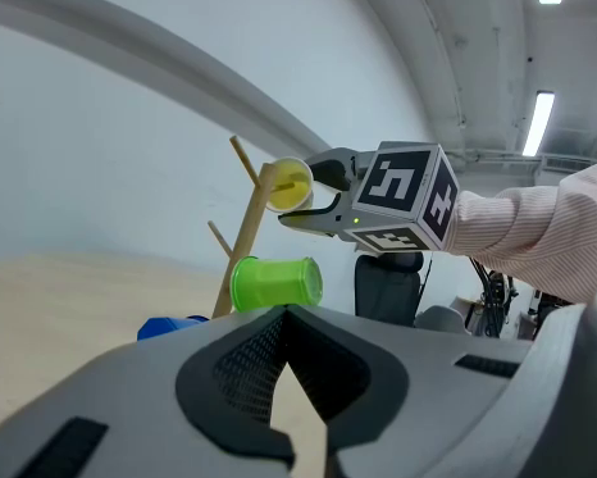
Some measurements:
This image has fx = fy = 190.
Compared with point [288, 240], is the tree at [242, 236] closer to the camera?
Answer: Yes
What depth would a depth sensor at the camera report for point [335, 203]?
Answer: Approx. 0.214 m
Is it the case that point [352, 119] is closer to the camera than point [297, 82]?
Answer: No
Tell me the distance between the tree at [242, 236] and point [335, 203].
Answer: Approx. 0.112 m
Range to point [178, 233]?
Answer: Approx. 0.681 m
